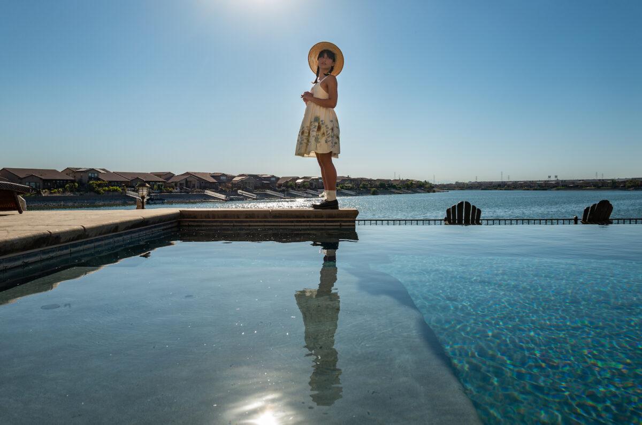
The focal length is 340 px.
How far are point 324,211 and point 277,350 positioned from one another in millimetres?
5941

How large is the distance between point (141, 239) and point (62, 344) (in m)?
4.79

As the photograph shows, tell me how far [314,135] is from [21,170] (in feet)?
311

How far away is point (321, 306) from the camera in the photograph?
2.80 meters

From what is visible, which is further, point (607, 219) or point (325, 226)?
point (607, 219)

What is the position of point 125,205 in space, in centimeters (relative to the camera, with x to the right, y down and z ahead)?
(-3752, -134, 6562)

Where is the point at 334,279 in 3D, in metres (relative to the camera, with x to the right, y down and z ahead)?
(0.14, 0.72, 3.68)

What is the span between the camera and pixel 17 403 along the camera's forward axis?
1.48 meters

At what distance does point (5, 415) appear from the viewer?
1.40 metres

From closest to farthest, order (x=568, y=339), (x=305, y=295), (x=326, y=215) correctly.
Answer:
1. (x=568, y=339)
2. (x=305, y=295)
3. (x=326, y=215)

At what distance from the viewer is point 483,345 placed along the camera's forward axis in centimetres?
216

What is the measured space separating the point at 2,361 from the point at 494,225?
10399mm

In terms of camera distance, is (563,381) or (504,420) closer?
(504,420)

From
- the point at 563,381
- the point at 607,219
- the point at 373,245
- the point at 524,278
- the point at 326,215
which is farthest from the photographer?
the point at 607,219

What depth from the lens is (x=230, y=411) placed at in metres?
1.46

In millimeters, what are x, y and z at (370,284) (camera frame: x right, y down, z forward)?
(508, 741, 3498)

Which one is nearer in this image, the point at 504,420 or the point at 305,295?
the point at 504,420

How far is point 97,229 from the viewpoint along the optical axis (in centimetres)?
504

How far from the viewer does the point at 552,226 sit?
888 cm

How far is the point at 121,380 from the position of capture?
167 cm

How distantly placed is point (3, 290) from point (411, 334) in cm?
361

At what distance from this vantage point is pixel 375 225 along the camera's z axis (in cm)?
950

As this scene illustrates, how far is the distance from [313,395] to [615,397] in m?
1.44
